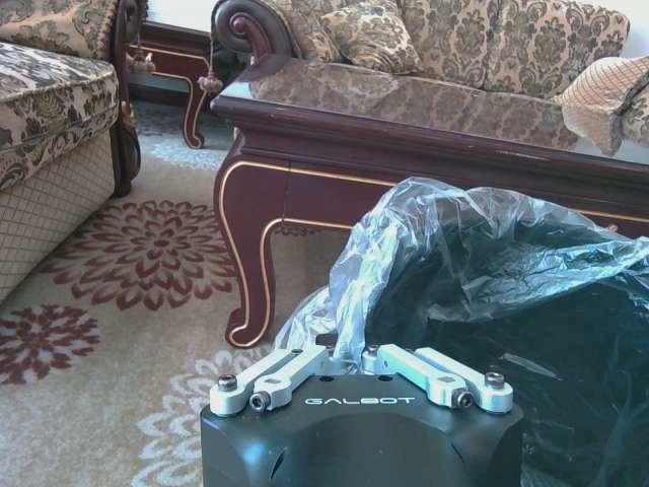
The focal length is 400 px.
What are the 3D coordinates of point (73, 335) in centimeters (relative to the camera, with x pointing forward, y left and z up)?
(80.2, 51.0, -17.5)

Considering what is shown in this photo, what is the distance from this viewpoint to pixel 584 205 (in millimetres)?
720

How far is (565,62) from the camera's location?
2.21 metres

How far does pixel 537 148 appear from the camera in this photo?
2.072ft

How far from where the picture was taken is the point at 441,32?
2.14m

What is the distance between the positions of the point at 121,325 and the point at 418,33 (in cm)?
206.6

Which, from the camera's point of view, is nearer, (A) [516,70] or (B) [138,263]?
(B) [138,263]

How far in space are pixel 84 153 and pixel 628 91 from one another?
2.29 metres

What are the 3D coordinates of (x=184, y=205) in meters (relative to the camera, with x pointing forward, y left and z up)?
(1.376, 0.488, 0.150)

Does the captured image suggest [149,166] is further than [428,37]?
No

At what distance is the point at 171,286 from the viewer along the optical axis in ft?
3.24

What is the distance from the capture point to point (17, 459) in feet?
1.92

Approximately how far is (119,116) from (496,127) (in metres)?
1.06

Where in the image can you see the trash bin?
(507,304)

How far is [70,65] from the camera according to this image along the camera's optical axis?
2.903 feet

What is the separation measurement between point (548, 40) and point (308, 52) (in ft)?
4.64

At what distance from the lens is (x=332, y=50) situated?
1.80 m

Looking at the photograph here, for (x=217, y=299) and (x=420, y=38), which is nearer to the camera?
(x=217, y=299)
